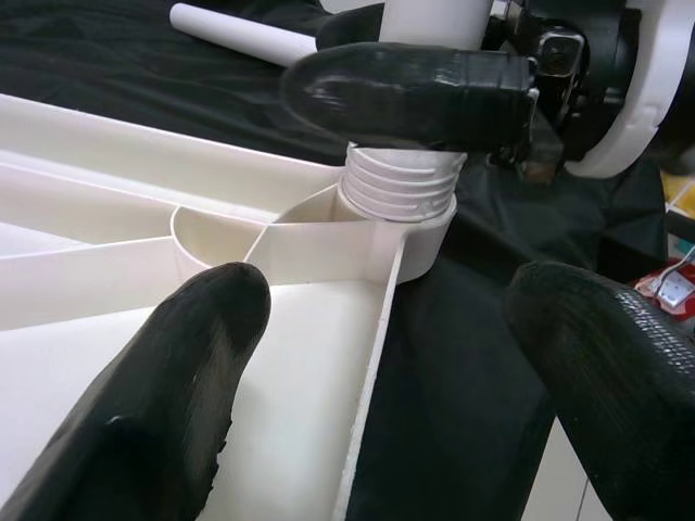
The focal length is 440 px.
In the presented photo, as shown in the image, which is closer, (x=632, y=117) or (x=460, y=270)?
(x=632, y=117)

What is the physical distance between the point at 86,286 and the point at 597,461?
0.614 feet

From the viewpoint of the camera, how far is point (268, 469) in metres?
0.142

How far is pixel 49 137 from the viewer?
0.244 metres

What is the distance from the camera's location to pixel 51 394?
0.515 ft

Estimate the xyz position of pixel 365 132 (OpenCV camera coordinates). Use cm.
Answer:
(0.4, -3.5, 12.5)

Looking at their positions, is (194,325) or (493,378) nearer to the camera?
(194,325)

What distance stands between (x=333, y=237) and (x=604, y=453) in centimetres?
14.8

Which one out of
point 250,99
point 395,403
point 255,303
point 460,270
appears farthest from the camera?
point 250,99

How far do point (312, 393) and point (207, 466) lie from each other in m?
0.097

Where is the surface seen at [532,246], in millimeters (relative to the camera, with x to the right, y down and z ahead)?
(114, -7, 277)

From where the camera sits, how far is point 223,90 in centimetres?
38.9

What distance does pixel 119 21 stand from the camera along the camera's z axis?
19.17 inches

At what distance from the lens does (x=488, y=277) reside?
248 millimetres

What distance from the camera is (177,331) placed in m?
0.067

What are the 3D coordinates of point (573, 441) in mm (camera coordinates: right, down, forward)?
(38, 32, 75)

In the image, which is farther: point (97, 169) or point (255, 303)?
point (97, 169)

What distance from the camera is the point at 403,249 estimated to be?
0.647 feet

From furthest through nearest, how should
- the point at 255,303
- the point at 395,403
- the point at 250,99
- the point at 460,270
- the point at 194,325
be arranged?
the point at 250,99
the point at 460,270
the point at 395,403
the point at 255,303
the point at 194,325

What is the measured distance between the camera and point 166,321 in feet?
0.224

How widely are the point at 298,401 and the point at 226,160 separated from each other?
0.445 ft

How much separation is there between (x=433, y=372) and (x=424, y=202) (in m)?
0.077

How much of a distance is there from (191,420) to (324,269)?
0.482 ft
